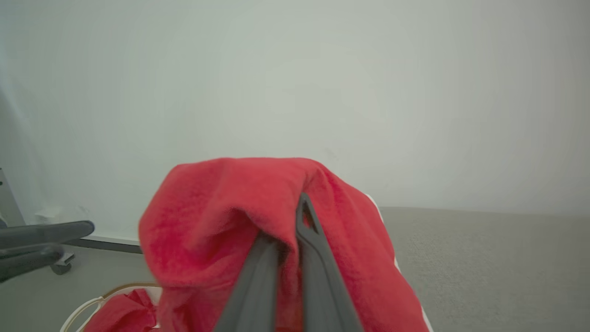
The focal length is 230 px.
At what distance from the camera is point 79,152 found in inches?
28.94

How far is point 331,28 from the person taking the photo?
21.20 inches

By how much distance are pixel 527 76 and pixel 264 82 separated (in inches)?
26.45

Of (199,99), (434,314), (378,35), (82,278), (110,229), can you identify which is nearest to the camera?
(434,314)

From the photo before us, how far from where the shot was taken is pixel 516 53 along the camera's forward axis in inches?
19.99

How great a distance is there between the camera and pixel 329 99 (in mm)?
601

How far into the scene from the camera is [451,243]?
0.383 meters

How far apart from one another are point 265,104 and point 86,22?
548 mm

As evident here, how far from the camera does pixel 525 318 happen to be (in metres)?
0.246

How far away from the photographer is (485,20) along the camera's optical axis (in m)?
0.493

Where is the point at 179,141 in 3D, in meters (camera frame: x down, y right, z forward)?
(-0.128, -0.351, 0.687)

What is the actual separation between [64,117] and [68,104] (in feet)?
0.159

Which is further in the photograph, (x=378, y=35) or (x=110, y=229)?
(x=110, y=229)

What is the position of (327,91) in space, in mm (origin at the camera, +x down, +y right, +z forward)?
(-243, 91, 594)

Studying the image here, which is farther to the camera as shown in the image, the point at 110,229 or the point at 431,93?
the point at 110,229

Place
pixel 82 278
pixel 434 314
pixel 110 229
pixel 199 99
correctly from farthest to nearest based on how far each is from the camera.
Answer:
pixel 110 229 > pixel 82 278 > pixel 199 99 > pixel 434 314

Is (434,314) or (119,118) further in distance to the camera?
(119,118)

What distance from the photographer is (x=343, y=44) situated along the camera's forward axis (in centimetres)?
54.9

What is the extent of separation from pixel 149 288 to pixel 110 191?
44.0cm

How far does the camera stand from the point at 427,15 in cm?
50.5

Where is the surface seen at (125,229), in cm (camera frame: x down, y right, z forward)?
(17.8, -63.8, 83.9)

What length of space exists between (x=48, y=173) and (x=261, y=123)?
2.724ft

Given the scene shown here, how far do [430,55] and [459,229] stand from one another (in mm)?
420
